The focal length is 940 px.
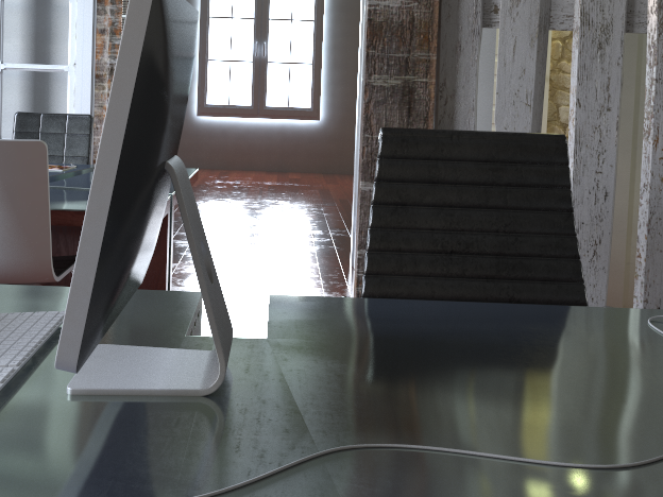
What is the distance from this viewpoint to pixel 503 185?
211cm

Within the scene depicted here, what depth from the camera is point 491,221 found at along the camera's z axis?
6.89 ft

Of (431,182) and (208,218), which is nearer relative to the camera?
(431,182)

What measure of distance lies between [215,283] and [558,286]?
1.07 metres

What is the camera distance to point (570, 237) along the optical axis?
6.92 ft

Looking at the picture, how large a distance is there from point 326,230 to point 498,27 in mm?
4969

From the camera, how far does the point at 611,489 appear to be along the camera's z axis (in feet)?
3.13

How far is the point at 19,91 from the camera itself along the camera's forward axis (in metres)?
5.78

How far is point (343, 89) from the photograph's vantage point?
12.0 meters

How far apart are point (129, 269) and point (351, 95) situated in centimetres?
1116

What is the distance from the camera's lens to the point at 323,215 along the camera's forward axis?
8.22 m

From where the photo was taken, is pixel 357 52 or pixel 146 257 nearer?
pixel 146 257

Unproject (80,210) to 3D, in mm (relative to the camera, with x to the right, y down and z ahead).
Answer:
(-860, -127, 3184)

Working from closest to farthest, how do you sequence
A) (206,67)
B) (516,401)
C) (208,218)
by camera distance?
(516,401) < (208,218) < (206,67)

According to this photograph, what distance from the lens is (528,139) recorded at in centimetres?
211

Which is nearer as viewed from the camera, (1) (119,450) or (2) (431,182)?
(1) (119,450)

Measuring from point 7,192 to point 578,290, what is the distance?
1.70m

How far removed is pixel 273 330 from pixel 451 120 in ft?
3.71

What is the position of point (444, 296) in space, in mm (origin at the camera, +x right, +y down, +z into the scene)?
(241, 101, 2063)

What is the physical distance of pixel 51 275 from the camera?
2.97 metres

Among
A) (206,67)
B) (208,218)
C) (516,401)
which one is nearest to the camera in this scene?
(516,401)

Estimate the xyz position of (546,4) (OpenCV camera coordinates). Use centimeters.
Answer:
(55, -62, 239)

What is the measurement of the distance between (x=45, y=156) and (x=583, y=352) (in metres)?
1.88
